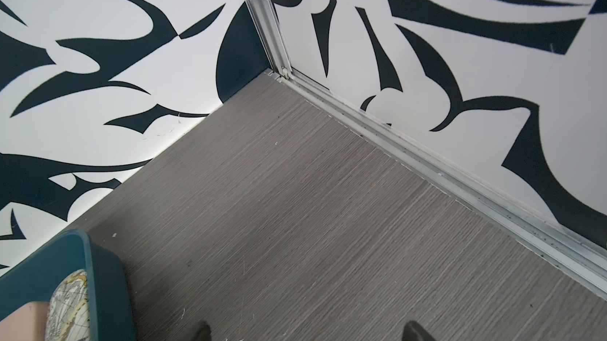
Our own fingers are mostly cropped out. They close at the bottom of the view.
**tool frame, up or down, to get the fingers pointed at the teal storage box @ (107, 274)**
Down.

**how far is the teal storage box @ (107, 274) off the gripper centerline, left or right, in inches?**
Left: 10.3 in.

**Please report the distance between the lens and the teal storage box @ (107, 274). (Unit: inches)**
Around 12.2 in.

